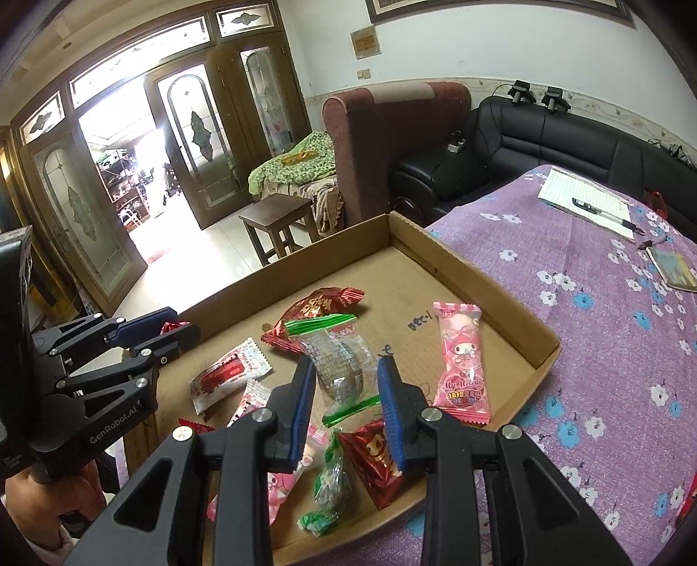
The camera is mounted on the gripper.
Give me the direct distance from the green-edged sweet located at 340,362 to point 367,450. In inches, please. Answer in a sentence. The green-edged sweet located at 340,362 and point 367,450 are 2.4 inches apart.
What distance separates point 367,450 from the camera? In inches, please. Tell me briefly. In camera coordinates, point 367,450 has a depth of 5.2 inches.
Which object has the greater depth, the green-edged sweet located at 340,362 or point 189,356? Answer in a sentence. Of the green-edged sweet located at 340,362 and point 189,356, the more distant from the viewpoint is point 189,356.
